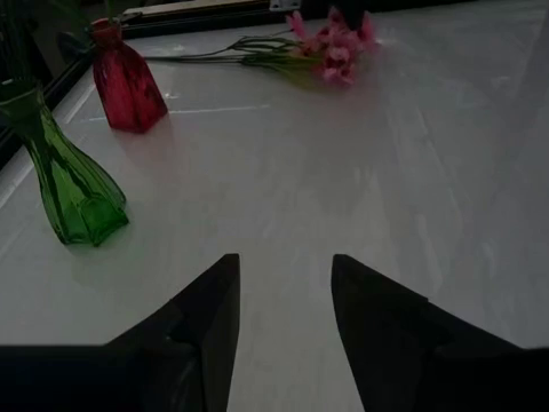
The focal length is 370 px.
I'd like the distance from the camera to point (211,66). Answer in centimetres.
That's 51.5 centimetres.
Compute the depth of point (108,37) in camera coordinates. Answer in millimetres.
352 millimetres, roughly.
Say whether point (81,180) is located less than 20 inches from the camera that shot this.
yes
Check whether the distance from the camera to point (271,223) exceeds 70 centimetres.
no
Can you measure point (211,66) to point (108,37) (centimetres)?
Estimated: 18.1 centimetres.
